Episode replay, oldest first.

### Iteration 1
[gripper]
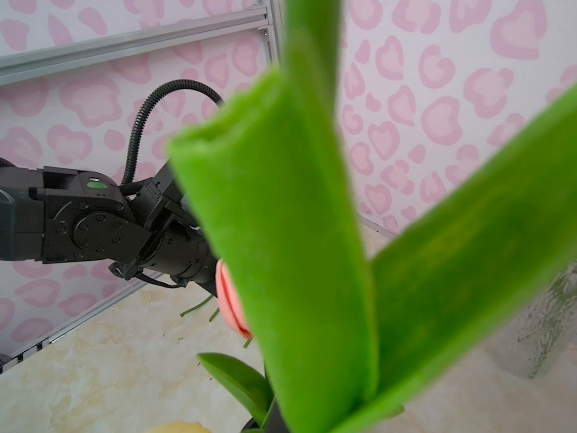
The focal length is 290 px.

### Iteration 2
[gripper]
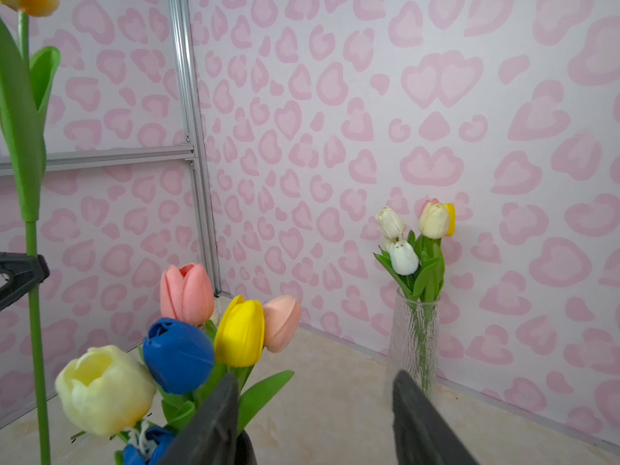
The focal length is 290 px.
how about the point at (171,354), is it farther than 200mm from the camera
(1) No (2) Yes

(1)

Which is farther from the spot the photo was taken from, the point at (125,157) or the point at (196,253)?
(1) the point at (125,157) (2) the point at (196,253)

(2)

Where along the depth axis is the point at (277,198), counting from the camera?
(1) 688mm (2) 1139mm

(1)

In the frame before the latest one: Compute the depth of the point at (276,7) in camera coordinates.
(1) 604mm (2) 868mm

(1)

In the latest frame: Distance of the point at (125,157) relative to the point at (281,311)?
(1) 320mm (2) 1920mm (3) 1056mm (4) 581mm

(4)

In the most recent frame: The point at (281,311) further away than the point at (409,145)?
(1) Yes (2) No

(2)

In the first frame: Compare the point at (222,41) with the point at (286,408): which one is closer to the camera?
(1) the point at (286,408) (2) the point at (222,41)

(1)

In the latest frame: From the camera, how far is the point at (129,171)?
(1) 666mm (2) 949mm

(1)

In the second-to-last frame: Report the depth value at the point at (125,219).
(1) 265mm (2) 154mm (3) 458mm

(1)

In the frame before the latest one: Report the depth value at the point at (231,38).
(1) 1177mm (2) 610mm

(2)

